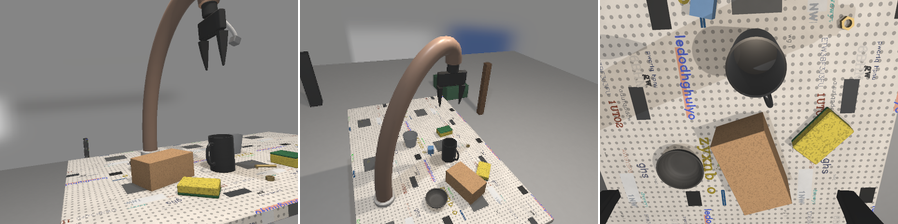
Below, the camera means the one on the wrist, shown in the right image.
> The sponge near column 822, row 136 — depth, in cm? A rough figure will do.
about 44 cm
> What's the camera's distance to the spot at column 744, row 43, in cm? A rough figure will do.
about 40 cm
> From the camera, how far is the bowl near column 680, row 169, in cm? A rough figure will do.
about 51 cm
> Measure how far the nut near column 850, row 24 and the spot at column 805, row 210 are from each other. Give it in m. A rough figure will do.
about 0.42 m
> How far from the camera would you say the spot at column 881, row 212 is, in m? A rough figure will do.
about 1.69 m
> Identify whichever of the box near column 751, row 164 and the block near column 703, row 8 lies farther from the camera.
the box
